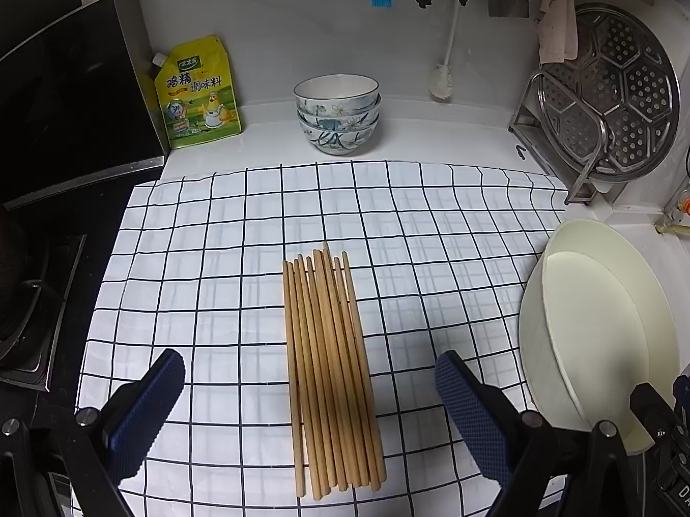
Q: Going sideways from the left border of the picture to the seasoning pouch at (x=198, y=94), would the path cross the chopsticks at (x=332, y=371)'s horizontal position?
(A) yes (B) no
A: (B) no
Q: Would turning the camera to the right make the checked cloth at (x=209, y=280) drift toward the edge of the frame?
(A) yes (B) no
A: (A) yes
Q: Which side of the checked cloth at (x=209, y=280) would you tap to send it toward the middle of the picture, right or left?
(A) left (B) right
A: (A) left
